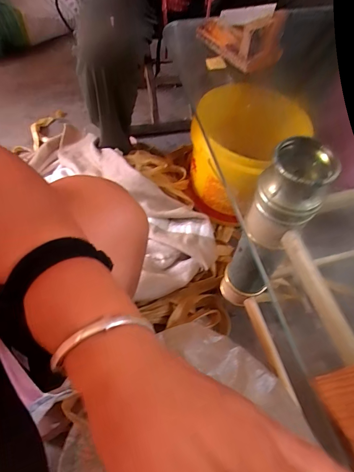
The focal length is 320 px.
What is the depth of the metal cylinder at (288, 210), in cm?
50.0
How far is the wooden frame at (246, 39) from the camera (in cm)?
43.0
